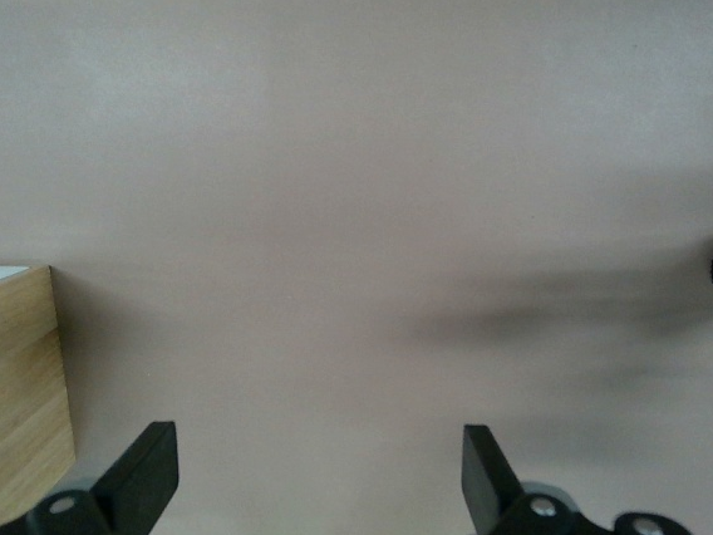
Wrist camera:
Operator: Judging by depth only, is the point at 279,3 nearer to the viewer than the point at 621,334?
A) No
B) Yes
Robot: B
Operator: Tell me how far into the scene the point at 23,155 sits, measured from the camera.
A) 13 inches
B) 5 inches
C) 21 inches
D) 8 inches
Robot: C
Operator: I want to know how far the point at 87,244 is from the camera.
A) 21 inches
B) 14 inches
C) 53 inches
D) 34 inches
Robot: A
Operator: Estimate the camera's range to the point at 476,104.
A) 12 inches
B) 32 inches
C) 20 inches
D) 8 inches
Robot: C
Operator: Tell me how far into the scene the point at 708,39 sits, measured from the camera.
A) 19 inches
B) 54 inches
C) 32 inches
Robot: A
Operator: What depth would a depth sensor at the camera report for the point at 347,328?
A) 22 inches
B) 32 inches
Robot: A
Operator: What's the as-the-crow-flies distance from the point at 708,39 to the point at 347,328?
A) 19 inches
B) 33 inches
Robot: A
